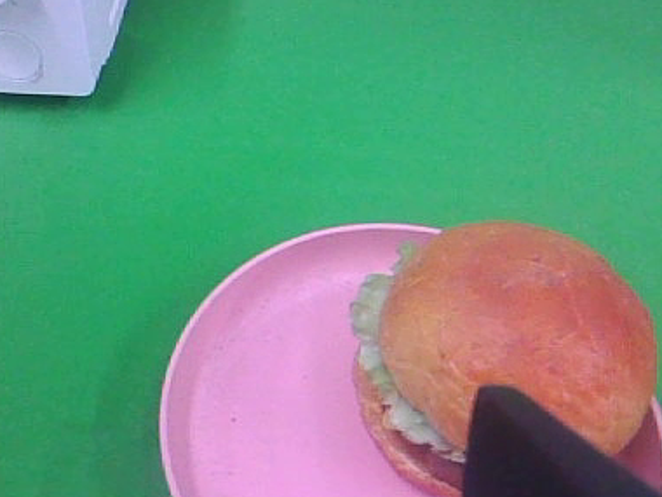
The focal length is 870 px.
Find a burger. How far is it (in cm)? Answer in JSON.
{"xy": [507, 340], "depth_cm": 30.2}
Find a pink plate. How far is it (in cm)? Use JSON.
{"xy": [279, 471], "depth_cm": 37.7}
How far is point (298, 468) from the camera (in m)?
0.378
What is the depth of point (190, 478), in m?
0.369
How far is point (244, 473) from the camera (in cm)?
37.6
